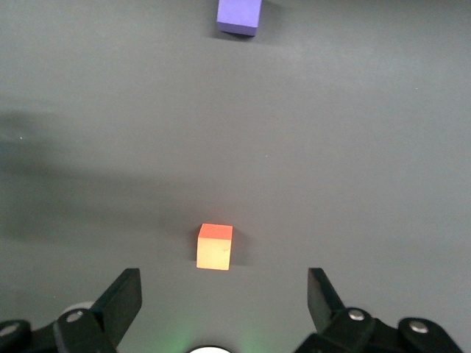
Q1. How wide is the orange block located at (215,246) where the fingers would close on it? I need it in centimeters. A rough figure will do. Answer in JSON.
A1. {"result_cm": 6}

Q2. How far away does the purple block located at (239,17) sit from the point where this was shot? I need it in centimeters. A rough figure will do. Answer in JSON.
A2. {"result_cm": 42}

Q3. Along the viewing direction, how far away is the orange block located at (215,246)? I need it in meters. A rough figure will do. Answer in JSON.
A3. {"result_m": 0.52}

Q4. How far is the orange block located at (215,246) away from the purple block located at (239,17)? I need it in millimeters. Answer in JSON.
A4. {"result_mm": 378}

